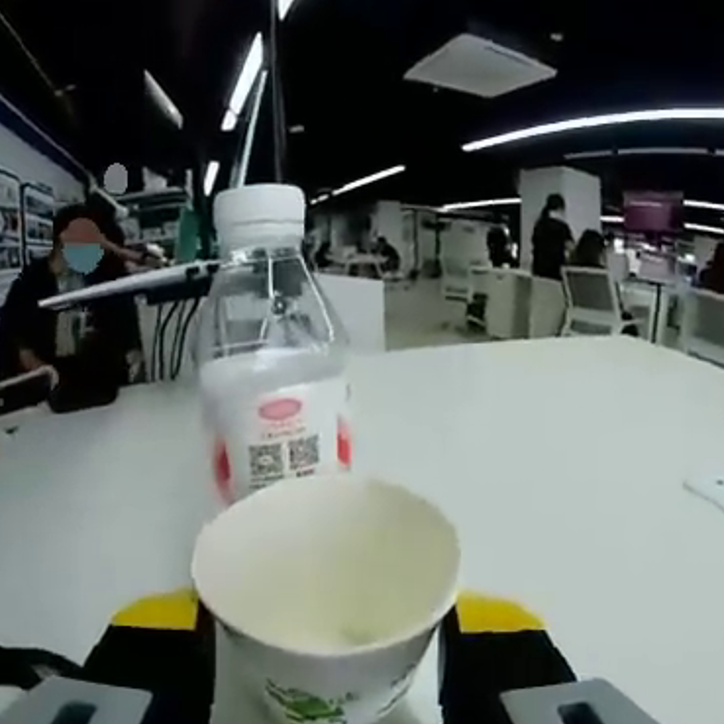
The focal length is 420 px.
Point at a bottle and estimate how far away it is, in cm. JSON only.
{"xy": [271, 342], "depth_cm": 13.1}
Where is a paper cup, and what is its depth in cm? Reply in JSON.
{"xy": [328, 573], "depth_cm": 12.2}
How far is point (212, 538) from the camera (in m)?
0.111
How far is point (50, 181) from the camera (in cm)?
292.1
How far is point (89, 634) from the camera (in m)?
0.154
